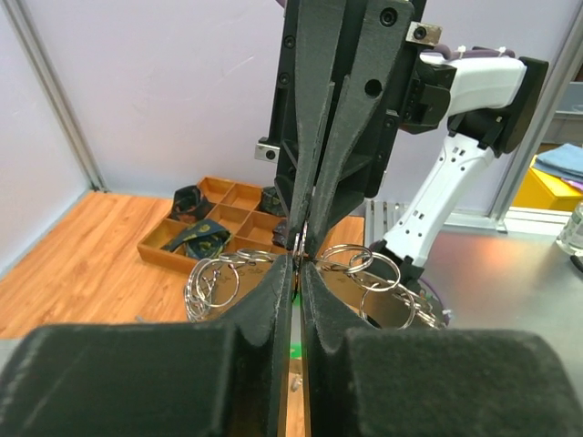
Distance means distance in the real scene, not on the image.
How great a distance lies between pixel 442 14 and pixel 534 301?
1.767 ft

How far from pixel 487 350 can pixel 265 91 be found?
0.76m

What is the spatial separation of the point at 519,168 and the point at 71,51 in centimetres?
97.5

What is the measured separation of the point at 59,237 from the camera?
2.599 feet

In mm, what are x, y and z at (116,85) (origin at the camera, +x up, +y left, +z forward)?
(302, 400, 778)

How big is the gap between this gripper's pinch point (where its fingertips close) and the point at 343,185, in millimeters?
68

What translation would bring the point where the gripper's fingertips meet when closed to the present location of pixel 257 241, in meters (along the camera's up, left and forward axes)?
(-0.021, 0.078, 0.557)

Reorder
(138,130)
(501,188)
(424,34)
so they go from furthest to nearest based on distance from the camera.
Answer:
(138,130) → (501,188) → (424,34)

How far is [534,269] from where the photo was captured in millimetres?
705

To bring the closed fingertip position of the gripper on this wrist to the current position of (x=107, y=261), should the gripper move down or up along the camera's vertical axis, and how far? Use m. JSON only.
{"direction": "down", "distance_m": 0.065}

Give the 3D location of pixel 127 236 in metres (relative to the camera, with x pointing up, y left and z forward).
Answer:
(-0.033, 0.380, 0.791)

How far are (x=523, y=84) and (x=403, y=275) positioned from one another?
290 mm

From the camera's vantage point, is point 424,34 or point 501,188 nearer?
point 424,34

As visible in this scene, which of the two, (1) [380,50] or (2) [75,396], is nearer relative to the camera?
(2) [75,396]

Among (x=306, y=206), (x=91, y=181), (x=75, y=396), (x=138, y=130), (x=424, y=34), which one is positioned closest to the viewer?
(x=75, y=396)

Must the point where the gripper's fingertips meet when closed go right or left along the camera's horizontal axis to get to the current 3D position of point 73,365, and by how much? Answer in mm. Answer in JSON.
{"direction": "left", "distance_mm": 20}

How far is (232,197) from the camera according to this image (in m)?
0.86

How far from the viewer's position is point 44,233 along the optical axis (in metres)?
0.80

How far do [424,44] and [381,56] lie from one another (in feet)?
0.13

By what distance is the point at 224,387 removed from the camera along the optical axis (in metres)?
0.03

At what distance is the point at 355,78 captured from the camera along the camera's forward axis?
158 millimetres

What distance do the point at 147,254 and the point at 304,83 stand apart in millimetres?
640

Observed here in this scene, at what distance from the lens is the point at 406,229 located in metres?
0.53

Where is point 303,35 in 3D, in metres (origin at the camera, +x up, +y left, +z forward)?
(0.084, -0.003, 0.159)

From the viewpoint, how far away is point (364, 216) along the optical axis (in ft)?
2.84

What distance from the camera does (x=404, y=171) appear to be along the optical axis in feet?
2.66
